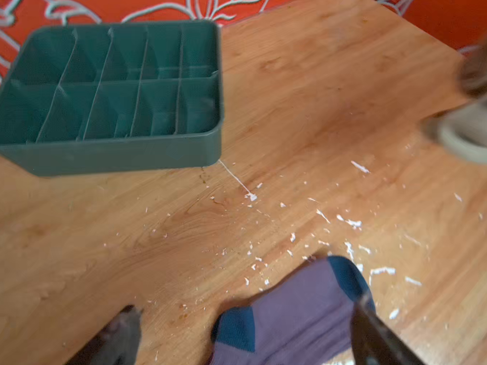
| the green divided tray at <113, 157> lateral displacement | left: 16.9 cm |
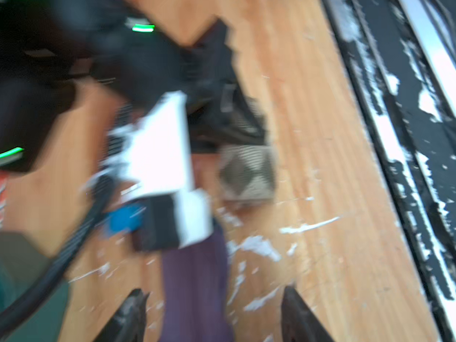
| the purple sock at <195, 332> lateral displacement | left: 1.0 cm |
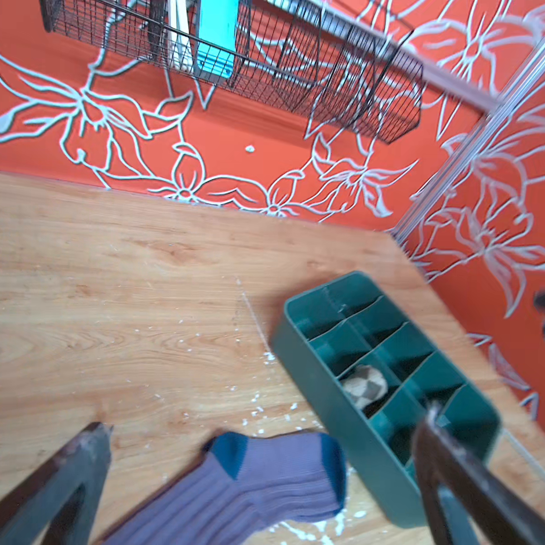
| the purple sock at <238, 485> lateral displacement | left: 1.7 cm |
